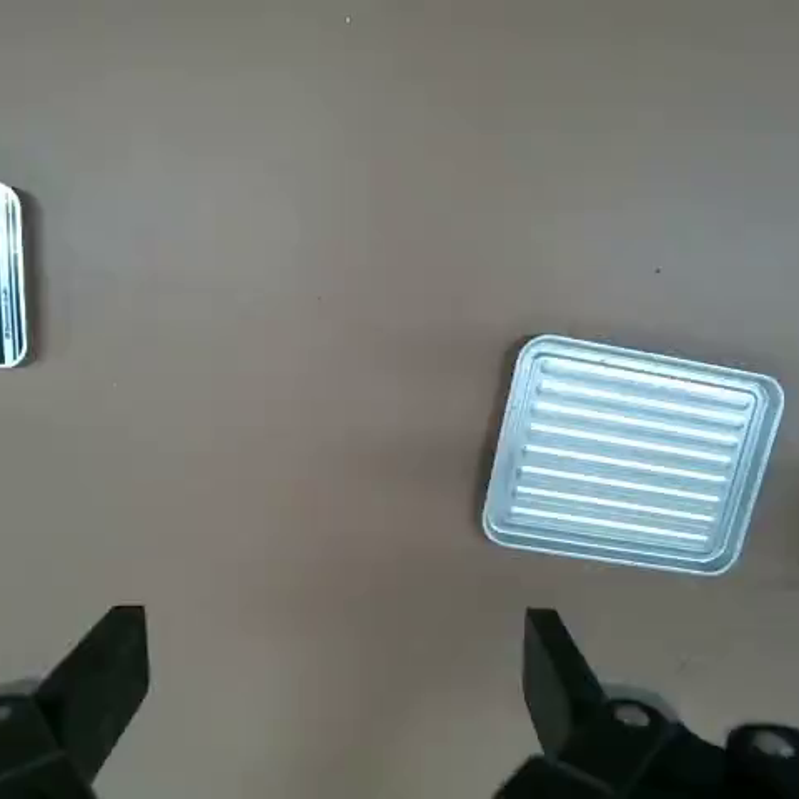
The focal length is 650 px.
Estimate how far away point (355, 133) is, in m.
0.531
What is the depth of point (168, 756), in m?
0.634
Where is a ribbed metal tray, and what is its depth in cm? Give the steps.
Pixel: (631, 461)
Edges: (501, 435), (760, 484)
Span in the image = √((760 - 501)² + (484 - 435)²) = 264 px
Actual span ≈ 25.5 cm
Distance = focal length · actual span / span in the image = 650 · 25.5 / 264 = 62.8 cm
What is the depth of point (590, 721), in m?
0.096
